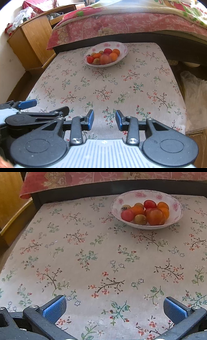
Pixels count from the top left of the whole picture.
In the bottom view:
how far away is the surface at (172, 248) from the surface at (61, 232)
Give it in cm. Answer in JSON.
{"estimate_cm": 26.2}
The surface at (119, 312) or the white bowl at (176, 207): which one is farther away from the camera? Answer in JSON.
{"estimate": "white bowl at (176, 207)"}
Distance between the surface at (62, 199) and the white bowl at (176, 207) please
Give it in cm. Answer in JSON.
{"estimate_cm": 36.5}
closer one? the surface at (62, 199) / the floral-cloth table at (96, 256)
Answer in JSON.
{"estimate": "floral-cloth table at (96, 256)"}
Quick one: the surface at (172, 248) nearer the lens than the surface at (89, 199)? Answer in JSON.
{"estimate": true}
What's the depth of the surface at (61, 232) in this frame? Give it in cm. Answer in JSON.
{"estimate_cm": 36.7}
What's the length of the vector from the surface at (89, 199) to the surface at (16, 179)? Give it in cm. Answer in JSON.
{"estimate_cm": 65.4}
